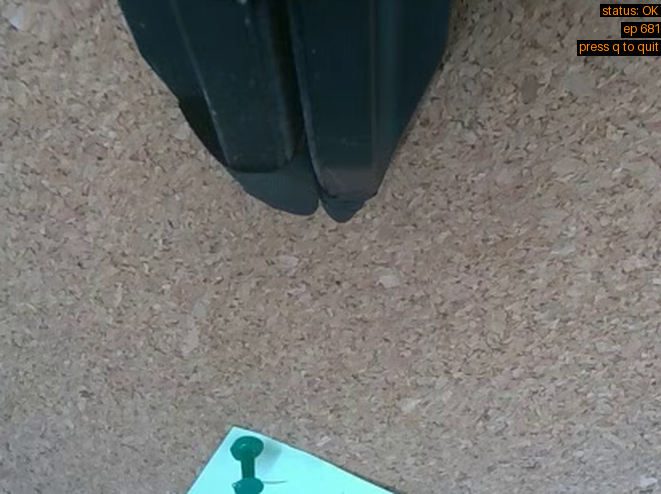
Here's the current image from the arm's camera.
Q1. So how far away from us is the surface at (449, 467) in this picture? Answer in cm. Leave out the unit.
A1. 15.0

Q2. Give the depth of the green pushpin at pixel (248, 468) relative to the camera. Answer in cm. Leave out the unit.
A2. 15.1

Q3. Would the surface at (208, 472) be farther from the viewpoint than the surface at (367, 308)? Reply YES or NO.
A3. YES

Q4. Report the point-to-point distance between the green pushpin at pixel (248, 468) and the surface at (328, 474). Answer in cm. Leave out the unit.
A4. 2.1

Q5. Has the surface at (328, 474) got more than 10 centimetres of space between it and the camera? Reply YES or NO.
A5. YES

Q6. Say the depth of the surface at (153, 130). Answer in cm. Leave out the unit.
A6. 10.6

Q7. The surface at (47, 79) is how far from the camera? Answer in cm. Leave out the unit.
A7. 10.3

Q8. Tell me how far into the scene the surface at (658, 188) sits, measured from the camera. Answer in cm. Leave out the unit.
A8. 9.8

